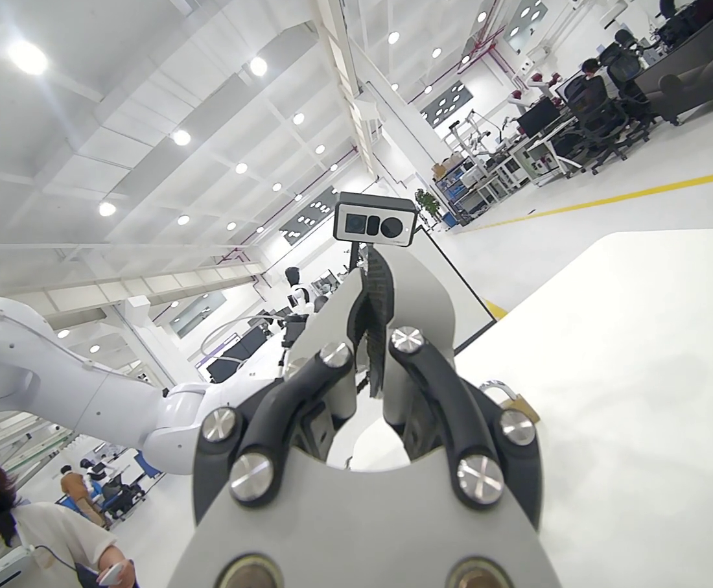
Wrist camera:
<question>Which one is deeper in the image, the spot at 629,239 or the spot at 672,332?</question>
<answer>the spot at 629,239</answer>
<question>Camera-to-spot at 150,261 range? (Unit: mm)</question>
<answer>5563 mm</answer>
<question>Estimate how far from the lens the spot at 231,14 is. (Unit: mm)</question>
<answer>2705 mm</answer>
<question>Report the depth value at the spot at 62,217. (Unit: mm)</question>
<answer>3621 mm</answer>
